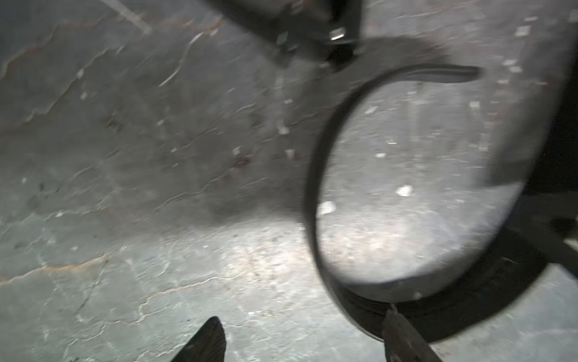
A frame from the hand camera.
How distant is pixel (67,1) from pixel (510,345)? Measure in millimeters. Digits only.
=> 341
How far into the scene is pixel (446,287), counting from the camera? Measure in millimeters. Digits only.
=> 169
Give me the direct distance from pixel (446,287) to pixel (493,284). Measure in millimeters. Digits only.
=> 30
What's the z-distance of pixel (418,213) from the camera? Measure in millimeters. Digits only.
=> 160
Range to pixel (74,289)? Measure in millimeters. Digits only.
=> 151
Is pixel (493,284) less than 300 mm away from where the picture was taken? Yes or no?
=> yes
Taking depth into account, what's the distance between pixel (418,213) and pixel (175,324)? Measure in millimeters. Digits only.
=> 165
